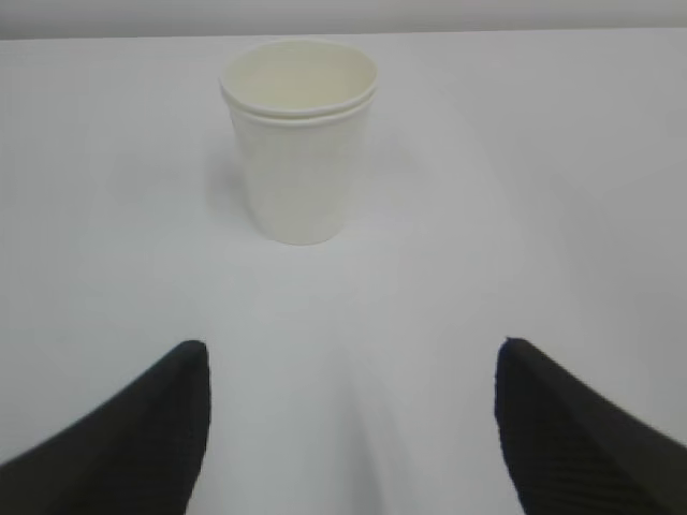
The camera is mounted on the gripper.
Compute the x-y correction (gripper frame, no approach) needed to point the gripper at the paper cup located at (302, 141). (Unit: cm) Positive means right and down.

[-2.1, -3.1]

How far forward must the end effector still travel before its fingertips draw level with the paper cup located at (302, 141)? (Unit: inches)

4.9

